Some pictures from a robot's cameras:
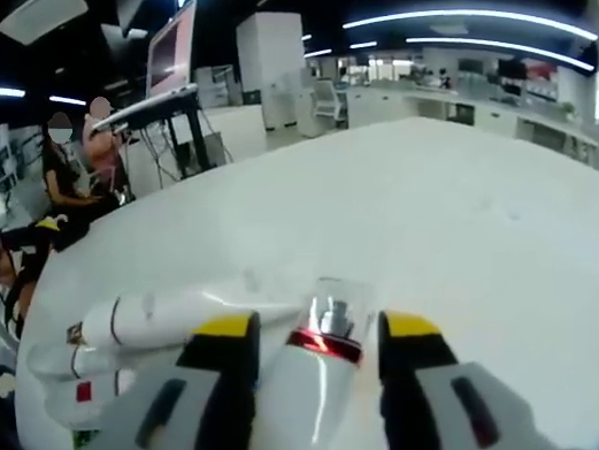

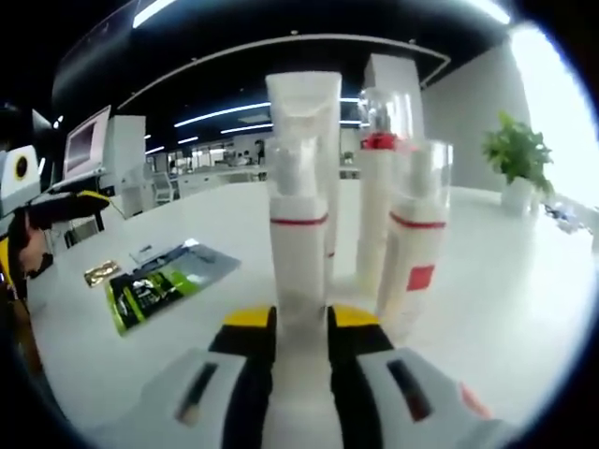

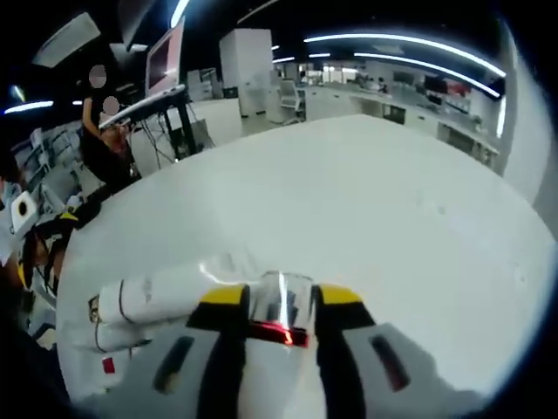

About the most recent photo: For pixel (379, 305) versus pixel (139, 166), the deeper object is pixel (139, 166).
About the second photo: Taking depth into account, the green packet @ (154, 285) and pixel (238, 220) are 24 cm apart.
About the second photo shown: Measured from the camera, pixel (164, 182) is 268 cm away.
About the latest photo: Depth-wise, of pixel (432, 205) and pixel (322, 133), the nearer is pixel (432, 205).
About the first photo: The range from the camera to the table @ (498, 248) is 17 cm.
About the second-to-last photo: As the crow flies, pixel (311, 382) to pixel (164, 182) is 351 cm.
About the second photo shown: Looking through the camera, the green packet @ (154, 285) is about 16 cm away.
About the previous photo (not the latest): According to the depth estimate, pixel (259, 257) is 23 cm from the camera.
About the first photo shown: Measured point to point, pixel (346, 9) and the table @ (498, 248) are 503 cm apart.
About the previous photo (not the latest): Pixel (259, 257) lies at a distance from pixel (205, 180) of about 267 cm.
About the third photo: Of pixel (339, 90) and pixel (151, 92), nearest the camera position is pixel (151, 92).
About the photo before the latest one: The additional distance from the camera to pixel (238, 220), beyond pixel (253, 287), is 21 cm.
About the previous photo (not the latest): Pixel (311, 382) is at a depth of 8 cm.
